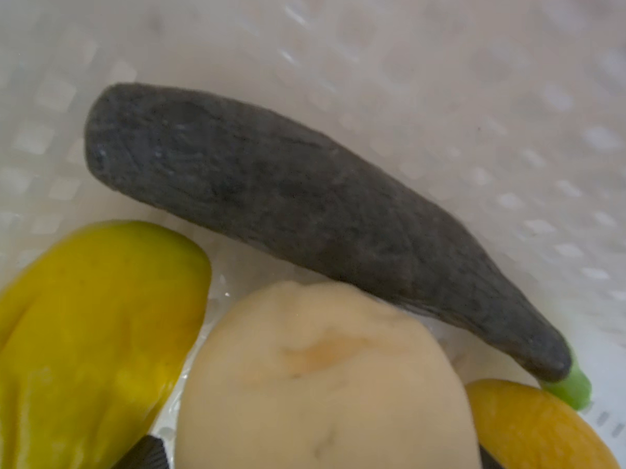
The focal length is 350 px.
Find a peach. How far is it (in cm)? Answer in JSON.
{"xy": [329, 432], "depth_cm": 6.1}
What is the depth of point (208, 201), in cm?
7.9
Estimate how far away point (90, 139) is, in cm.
7.8
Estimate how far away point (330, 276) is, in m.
0.09
